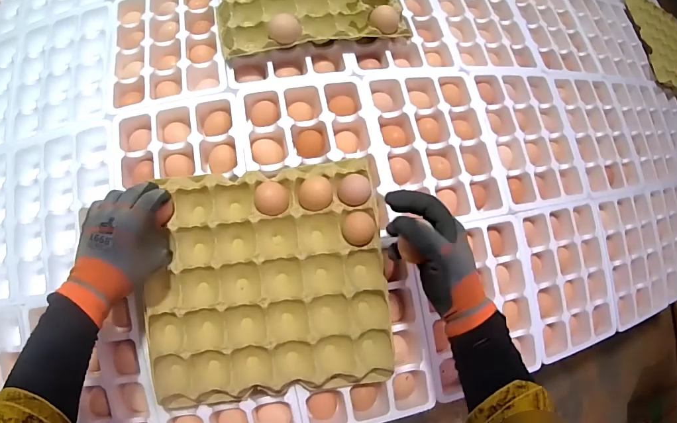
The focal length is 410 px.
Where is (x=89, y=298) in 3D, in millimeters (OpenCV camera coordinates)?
(-238, 79, 331)

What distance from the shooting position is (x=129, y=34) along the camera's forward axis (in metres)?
0.563

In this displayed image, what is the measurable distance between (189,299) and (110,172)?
0.217 m

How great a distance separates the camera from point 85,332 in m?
0.330

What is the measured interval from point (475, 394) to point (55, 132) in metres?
0.661

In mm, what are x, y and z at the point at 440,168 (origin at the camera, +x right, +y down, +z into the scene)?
(154, -66, 601)

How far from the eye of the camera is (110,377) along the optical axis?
17.64 inches

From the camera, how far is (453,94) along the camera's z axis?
640 millimetres

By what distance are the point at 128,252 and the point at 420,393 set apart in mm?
432

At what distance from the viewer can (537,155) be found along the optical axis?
0.652m

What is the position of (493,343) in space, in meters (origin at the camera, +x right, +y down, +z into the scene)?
(0.157, 0.129, 0.372)

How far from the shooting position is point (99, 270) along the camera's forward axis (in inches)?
14.01

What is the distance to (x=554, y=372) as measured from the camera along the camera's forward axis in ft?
5.398

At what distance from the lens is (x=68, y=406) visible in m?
0.294

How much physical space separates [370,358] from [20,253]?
51.6cm

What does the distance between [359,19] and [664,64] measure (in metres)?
0.840

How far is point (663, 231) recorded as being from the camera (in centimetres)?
67.9
